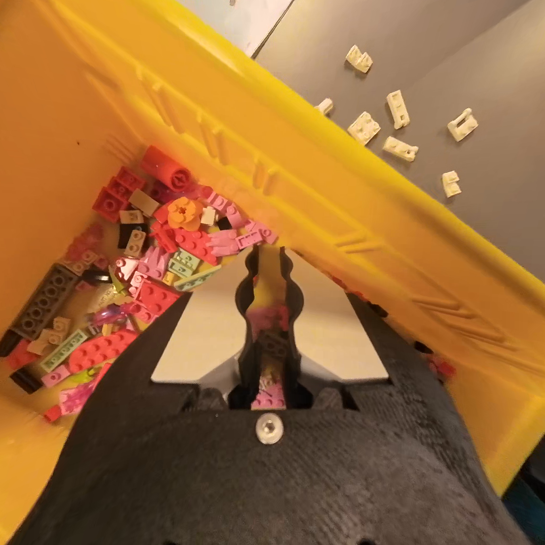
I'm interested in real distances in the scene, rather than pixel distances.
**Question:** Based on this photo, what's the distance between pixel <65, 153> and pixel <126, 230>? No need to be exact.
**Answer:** roughly 5 centimetres

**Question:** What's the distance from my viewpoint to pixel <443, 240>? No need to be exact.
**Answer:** roughly 6 centimetres

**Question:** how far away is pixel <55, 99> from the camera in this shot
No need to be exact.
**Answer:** roughly 9 centimetres

